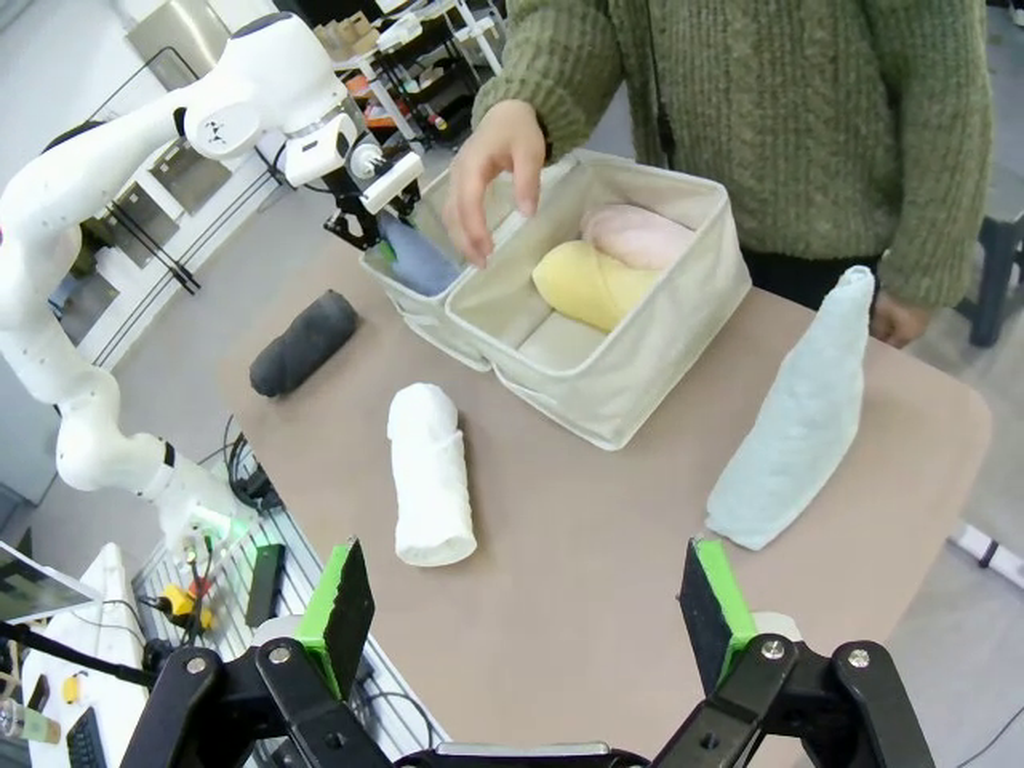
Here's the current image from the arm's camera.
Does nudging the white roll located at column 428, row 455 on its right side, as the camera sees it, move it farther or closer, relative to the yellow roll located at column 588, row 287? farther
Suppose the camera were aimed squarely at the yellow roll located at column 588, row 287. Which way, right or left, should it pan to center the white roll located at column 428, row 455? left
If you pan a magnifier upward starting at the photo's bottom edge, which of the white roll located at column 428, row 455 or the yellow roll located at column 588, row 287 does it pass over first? the white roll
